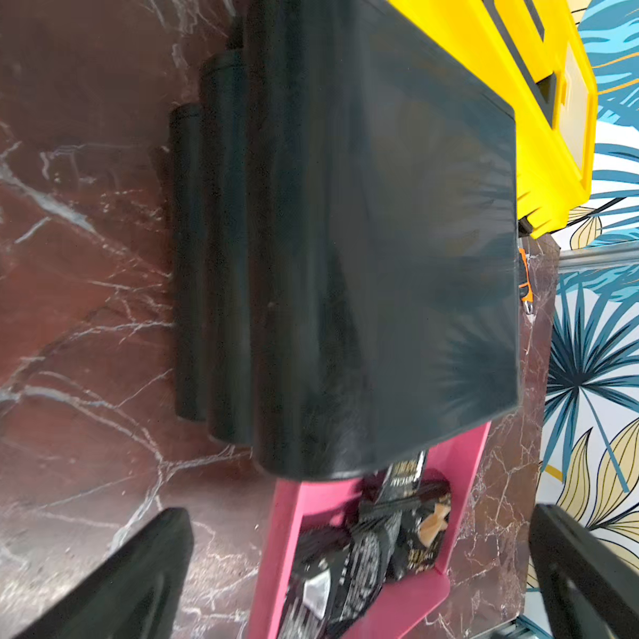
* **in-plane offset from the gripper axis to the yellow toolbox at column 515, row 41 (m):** right by 0.12, up by 0.14
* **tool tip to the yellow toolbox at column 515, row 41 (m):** 0.33
